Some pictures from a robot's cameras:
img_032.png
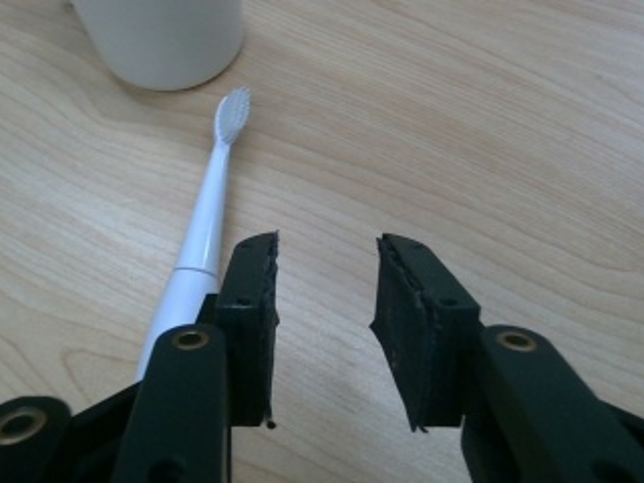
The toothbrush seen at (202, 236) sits 0.16 m from the camera.
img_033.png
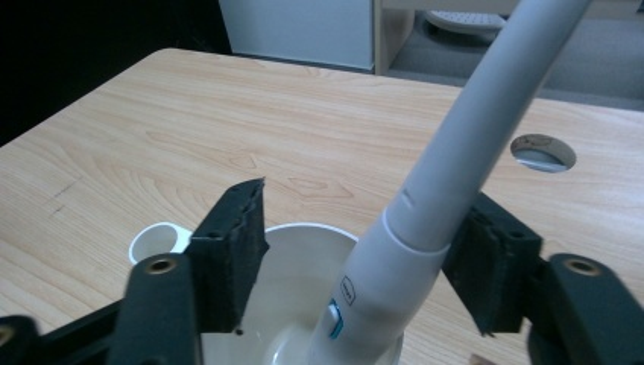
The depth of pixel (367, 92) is 0.38 m.
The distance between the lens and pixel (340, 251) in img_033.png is 0.14 m.
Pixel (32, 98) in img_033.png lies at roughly 0.96 m from the camera.
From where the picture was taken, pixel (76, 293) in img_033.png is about 0.24 m away.
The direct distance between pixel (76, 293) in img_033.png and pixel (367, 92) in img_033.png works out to 0.33 m.
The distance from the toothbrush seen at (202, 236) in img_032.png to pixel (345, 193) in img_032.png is 0.06 m.
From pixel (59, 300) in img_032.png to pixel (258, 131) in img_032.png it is 0.11 m.
